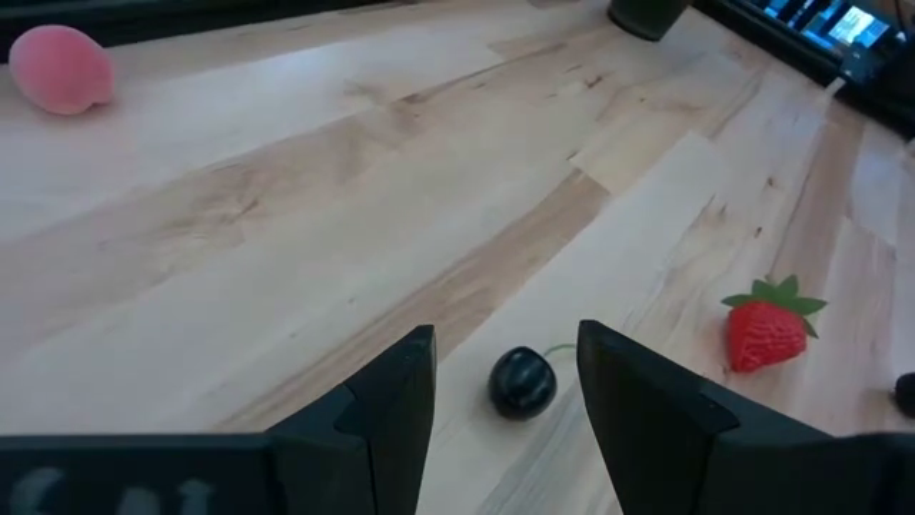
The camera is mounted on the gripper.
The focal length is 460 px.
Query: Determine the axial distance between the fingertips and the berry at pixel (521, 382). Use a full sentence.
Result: Along where the gripper points, the separation between its tips and the berry at pixel (521, 382) is 0.045 m.
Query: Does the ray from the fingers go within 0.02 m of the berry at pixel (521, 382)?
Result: No.
